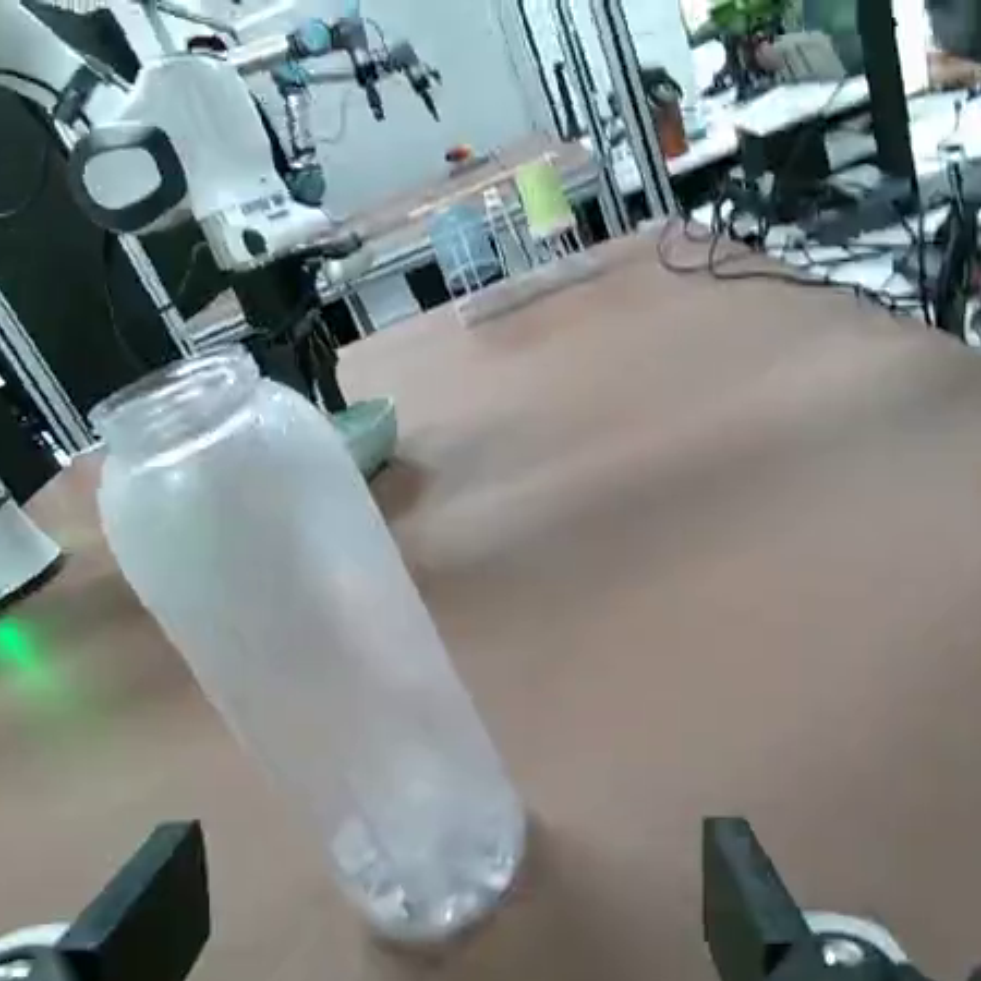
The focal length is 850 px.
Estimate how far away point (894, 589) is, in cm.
42.8
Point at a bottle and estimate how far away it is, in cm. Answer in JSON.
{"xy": [321, 633], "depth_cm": 28.5}
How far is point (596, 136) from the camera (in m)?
2.008
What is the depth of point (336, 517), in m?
0.283
